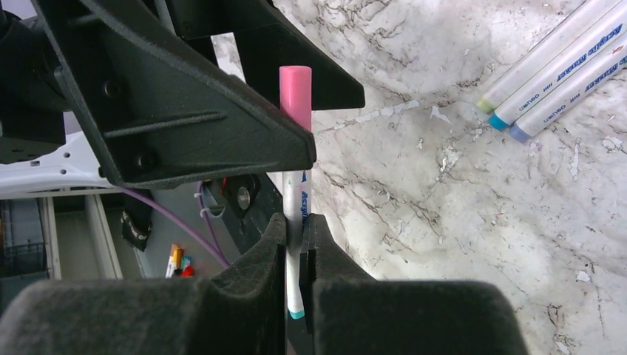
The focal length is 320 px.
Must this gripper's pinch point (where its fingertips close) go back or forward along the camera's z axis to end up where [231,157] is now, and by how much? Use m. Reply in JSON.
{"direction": "back", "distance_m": 0.024}

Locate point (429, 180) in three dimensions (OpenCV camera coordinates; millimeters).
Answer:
(86, 1, 241)

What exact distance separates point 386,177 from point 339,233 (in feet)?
0.256

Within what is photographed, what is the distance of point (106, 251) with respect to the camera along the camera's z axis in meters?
2.157

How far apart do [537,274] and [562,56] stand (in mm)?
126

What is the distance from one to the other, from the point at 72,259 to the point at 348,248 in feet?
8.248

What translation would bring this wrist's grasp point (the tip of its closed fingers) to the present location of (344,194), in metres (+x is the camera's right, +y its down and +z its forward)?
(0.034, -0.004, 0.156)

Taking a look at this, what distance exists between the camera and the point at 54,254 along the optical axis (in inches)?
74.89

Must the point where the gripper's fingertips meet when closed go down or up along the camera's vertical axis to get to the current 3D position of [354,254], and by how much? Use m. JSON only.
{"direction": "down", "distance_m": 0.052}

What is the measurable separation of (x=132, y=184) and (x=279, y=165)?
2.48 inches

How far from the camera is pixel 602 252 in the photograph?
170 mm

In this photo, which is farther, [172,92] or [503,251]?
[503,251]

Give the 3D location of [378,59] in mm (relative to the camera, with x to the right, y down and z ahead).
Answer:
(53, -101, 268)

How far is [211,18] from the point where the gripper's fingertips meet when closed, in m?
0.123

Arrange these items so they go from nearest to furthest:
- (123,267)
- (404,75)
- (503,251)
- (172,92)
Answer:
(172,92), (503,251), (404,75), (123,267)

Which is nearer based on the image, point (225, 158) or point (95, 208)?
point (225, 158)

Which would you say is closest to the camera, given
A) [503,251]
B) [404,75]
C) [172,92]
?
[172,92]

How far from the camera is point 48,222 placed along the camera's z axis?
80.40 inches

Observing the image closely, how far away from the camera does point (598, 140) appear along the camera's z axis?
169 millimetres

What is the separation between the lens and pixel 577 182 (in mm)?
176

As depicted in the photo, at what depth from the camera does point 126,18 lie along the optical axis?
10.4cm

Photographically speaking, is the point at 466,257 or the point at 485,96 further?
the point at 466,257

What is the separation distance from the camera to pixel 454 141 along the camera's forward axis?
226mm

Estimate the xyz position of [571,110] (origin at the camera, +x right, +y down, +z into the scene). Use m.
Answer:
(0.142, -0.038, 0.176)

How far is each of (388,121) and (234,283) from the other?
0.221 meters

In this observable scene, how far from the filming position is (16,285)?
5.615ft

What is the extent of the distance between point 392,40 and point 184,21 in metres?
0.164
